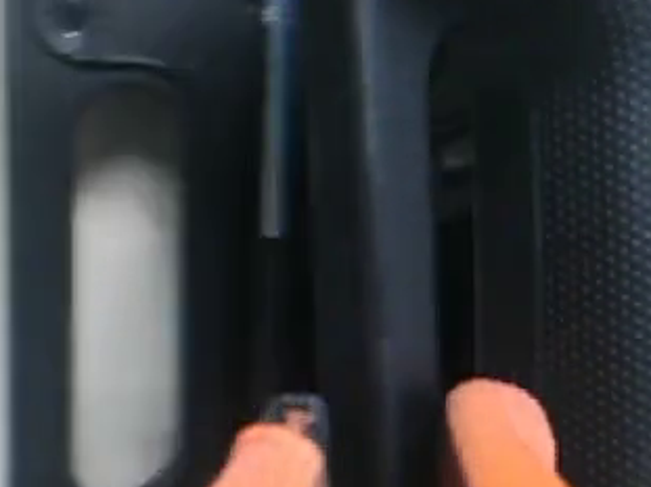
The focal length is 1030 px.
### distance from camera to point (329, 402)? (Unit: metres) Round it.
0.12 m.

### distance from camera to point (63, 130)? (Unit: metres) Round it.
0.23 m.

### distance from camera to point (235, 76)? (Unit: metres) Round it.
0.23 m.

